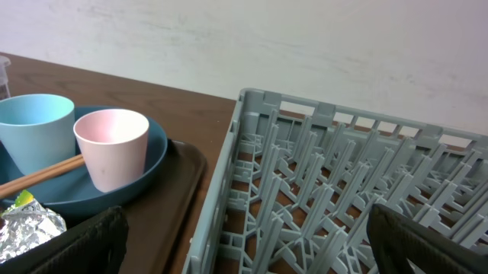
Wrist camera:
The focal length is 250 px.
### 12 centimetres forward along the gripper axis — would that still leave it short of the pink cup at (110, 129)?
yes

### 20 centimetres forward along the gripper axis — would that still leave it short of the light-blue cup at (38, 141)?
no

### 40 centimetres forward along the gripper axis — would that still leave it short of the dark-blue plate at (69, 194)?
no

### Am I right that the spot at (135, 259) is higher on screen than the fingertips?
no

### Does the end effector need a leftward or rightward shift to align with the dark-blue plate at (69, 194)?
left

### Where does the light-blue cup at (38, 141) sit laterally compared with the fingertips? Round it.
left by 21 centimetres

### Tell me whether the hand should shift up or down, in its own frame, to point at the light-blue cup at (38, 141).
down

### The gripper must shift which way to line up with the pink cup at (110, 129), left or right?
left

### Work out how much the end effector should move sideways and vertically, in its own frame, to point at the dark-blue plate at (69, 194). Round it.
left by 20 centimetres / down by 11 centimetres

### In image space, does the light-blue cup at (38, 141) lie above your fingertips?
yes

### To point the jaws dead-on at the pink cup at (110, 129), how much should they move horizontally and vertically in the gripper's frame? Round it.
left by 16 centimetres / down by 5 centimetres

